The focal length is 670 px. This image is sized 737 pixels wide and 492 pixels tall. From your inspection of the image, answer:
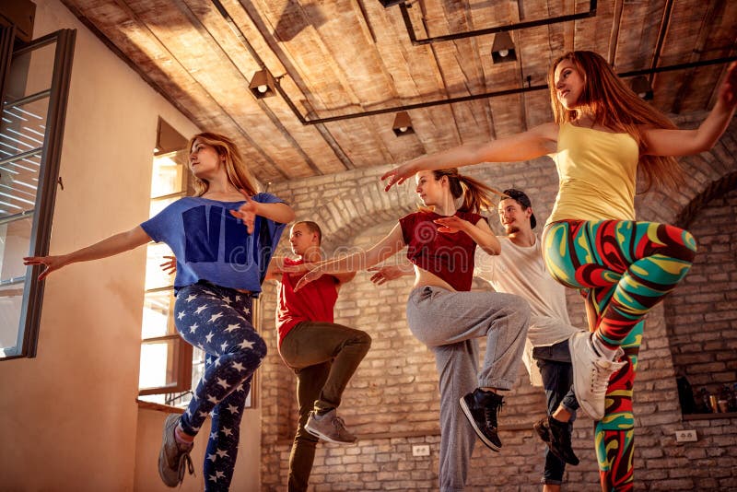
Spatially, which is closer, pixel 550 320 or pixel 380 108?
pixel 550 320

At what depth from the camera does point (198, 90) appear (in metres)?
5.97

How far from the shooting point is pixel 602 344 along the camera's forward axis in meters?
2.38

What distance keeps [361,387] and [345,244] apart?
5.34 ft

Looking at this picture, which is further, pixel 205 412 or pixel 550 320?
pixel 550 320

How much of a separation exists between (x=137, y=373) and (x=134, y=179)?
4.94 feet

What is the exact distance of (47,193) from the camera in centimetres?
340

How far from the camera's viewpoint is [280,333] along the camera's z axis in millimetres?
3750

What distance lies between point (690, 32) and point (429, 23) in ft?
6.98

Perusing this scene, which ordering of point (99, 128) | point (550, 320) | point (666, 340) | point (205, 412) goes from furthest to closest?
point (666, 340)
point (99, 128)
point (550, 320)
point (205, 412)

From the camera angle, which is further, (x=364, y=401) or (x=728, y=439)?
(x=364, y=401)

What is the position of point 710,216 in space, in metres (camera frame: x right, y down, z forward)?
(3.33, -0.28, 6.55)

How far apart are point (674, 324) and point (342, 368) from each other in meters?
4.15

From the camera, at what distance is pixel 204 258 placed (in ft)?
9.16

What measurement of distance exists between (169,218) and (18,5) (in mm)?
2270

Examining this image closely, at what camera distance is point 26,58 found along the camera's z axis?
418 cm

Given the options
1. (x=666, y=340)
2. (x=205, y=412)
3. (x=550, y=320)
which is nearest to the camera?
(x=205, y=412)

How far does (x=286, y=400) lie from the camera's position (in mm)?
6910

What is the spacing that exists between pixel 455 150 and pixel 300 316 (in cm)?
152

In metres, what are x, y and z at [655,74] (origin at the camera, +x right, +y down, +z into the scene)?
(2.54, -1.52, 5.97)

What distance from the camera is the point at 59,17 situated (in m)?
4.71

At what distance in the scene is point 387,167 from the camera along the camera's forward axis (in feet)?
23.9

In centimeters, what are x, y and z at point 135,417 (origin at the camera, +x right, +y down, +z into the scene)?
(-168, 124, 486)
